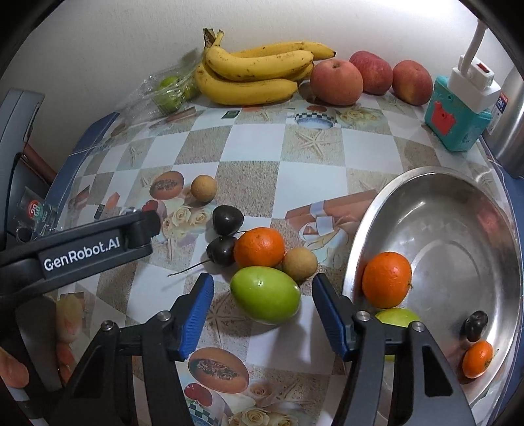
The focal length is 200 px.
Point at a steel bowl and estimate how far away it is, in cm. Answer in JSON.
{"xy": [410, 218], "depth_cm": 14.4}
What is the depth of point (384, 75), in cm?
18.9
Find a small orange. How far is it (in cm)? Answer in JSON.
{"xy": [386, 278], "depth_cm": 10.6}
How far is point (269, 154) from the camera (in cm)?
20.1
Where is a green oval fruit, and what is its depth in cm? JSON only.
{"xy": [266, 293], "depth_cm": 10.5}
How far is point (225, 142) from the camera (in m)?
0.221
